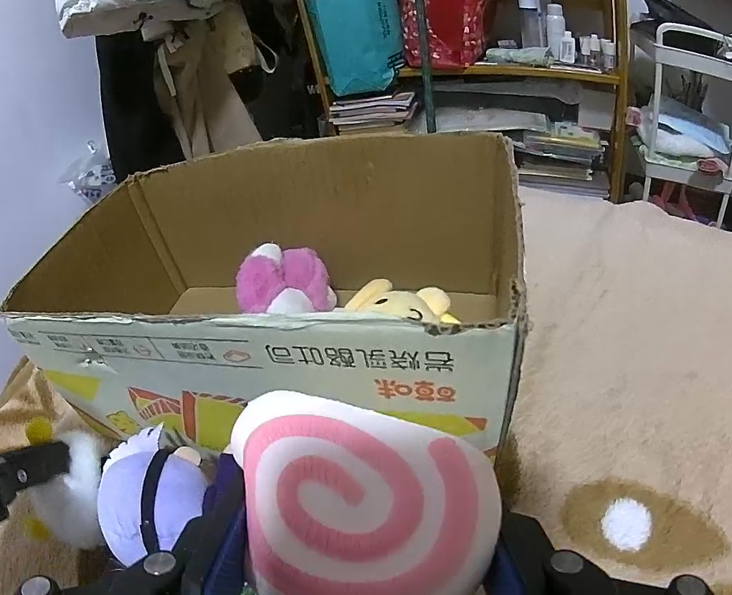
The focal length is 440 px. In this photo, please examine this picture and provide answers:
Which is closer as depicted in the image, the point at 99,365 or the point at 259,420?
the point at 259,420

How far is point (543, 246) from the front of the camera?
0.326 m

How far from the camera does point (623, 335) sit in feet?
0.794

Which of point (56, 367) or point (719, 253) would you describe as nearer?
point (56, 367)

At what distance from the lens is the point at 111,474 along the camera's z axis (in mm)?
165

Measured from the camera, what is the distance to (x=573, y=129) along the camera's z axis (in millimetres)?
901

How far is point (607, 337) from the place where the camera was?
9.59 inches

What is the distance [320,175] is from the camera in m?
0.249

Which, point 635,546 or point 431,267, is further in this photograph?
point 431,267

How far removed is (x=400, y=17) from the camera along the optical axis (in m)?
0.823

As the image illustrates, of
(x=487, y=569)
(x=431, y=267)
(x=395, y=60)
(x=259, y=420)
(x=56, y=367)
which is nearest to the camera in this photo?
(x=487, y=569)

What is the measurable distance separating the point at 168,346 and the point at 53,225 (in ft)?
3.728

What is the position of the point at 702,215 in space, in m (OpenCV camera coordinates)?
(0.917, -0.266, 0.945)

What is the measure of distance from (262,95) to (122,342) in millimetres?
1051

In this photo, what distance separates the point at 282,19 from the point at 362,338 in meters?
1.194

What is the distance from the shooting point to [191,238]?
11.82 inches

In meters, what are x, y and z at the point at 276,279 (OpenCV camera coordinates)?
(-0.047, -0.010, 0.232)

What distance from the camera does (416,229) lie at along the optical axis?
25.8 centimetres

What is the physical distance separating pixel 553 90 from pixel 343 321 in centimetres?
99.0

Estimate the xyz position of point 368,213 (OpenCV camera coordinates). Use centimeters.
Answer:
(0.2, -5.0, 25.9)

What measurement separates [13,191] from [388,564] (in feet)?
3.984

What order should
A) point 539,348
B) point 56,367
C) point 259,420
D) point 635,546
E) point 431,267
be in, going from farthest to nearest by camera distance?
point 431,267 → point 539,348 → point 56,367 → point 635,546 → point 259,420

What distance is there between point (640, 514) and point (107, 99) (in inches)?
45.29
